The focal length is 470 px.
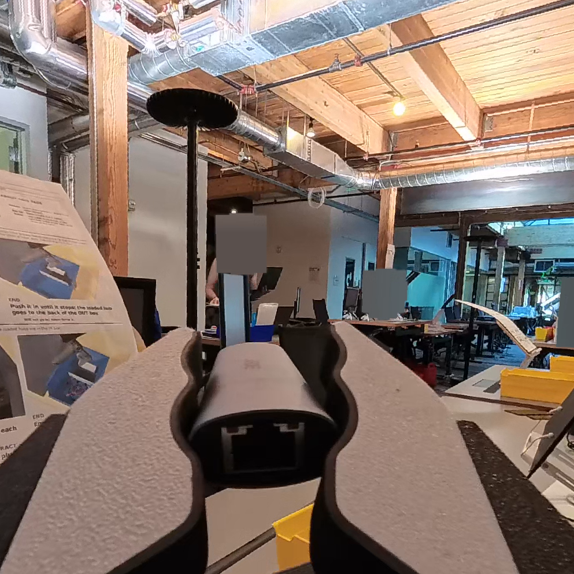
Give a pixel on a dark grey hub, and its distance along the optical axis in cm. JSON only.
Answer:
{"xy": [262, 413], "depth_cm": 9.2}

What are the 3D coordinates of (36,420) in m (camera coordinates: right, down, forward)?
(-0.242, 0.132, 0.423)

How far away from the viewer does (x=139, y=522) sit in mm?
65

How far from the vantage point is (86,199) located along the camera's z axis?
497.7 centimetres

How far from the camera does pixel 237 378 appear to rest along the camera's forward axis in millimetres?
113

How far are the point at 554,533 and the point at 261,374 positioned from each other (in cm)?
6.9

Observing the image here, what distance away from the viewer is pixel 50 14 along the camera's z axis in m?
3.261

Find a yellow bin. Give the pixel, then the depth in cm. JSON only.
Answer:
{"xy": [292, 533], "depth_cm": 52.8}

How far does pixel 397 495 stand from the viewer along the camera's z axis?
7.2 cm

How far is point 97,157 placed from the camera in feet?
10.372

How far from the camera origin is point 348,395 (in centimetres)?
9.7

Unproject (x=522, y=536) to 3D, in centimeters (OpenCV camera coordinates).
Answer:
(3.6, 3.8, 6.7)

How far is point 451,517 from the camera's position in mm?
69
